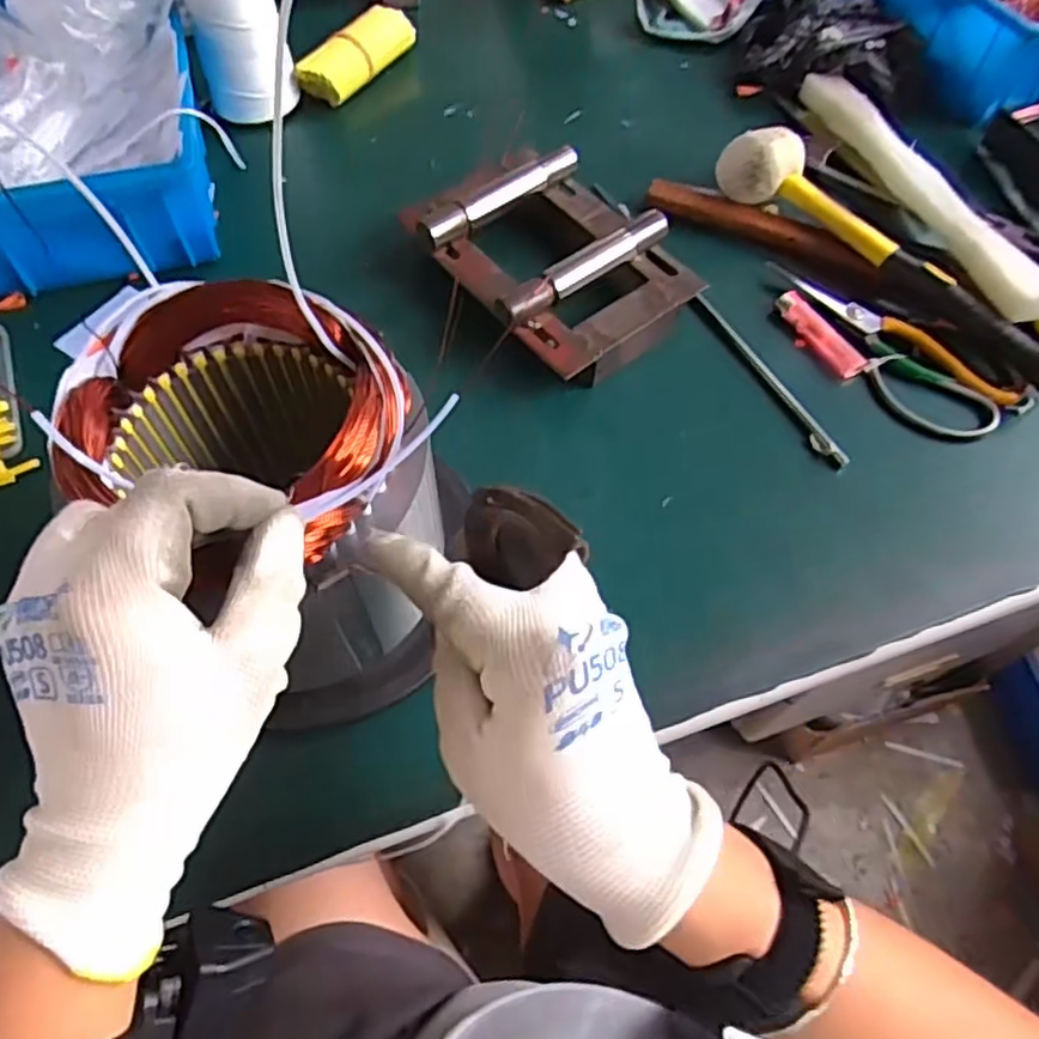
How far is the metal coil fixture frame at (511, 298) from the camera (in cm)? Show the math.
Opposite edges: (464, 178), (656, 343)
Physical span ~ 18.2 cm
Span in pixels = sqrt((656 - 464)**2 + (343 - 178)**2) = 253 px
Focal length ~ 770 px
Distance = focal length * physical span / span in pixels = 770 * 18.2 / 253 = 55.4 cm
